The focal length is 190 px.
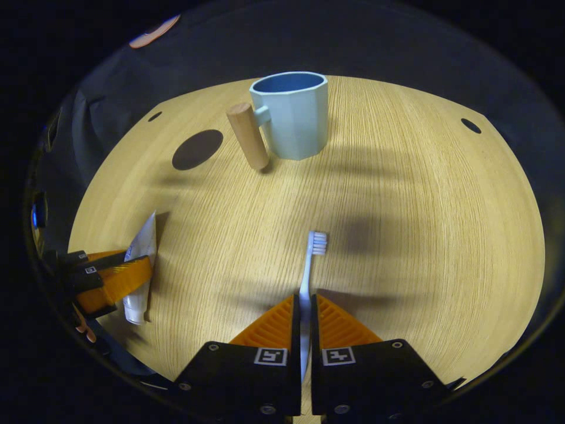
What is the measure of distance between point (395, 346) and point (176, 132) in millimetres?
454

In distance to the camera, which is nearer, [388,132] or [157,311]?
[157,311]

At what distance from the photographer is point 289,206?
0.20 meters

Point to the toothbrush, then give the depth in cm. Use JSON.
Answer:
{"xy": [306, 275], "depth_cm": 15.8}

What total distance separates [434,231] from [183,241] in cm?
27.6

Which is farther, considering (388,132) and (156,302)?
(388,132)

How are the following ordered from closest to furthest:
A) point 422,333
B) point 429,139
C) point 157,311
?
point 422,333
point 157,311
point 429,139

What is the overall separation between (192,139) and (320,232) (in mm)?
275

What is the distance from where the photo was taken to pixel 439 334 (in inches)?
4.16

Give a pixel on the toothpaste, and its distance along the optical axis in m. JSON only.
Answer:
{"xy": [145, 242], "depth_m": 0.188}

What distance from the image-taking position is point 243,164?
0.771ft

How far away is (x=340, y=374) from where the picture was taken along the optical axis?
0.154 feet

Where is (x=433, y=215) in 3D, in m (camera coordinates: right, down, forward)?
(0.164, -0.001, 0.166)

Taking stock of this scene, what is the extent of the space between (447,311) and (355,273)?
0.12m

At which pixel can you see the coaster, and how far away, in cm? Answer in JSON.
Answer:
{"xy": [198, 149], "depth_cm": 27.0}

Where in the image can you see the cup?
(292,115)

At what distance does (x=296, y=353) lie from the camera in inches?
2.86

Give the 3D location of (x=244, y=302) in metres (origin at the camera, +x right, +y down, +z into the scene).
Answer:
(-0.037, 0.094, 0.159)

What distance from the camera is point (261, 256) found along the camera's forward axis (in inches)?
6.98

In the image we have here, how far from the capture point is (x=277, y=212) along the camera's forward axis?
19.5 cm

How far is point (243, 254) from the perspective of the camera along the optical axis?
0.18 meters
